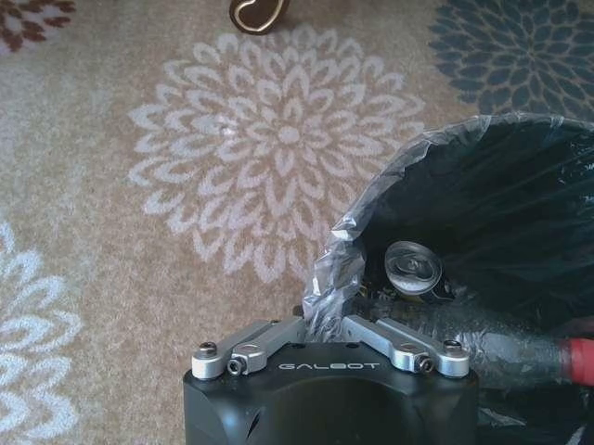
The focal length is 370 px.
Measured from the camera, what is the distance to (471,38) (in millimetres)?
647

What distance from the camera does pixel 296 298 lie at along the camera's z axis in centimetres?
46.2

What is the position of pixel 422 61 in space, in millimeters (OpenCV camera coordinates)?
(211, -282, 617)

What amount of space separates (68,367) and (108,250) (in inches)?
5.48

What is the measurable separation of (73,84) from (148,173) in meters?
0.19

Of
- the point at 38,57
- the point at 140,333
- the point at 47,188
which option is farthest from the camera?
the point at 38,57

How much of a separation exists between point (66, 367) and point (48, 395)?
31mm

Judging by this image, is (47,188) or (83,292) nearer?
(83,292)

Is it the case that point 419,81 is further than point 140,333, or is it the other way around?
point 419,81

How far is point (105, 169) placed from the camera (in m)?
0.49

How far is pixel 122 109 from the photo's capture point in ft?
1.73

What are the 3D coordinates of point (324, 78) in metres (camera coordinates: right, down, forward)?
(0.042, -0.239, 0.584)

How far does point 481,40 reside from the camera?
2.127ft

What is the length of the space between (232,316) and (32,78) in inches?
18.01

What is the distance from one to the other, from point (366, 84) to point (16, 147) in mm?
516

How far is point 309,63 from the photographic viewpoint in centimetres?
59.1

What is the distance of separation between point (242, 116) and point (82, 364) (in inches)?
15.12

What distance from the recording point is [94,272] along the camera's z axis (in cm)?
44.7

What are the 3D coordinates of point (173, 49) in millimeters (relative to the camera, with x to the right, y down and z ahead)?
(-197, -282, 573)

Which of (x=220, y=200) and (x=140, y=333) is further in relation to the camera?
(x=220, y=200)

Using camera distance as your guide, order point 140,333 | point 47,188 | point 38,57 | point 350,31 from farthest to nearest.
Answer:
1. point 350,31
2. point 38,57
3. point 47,188
4. point 140,333

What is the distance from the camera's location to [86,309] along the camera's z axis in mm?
432

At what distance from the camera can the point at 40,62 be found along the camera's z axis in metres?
0.54
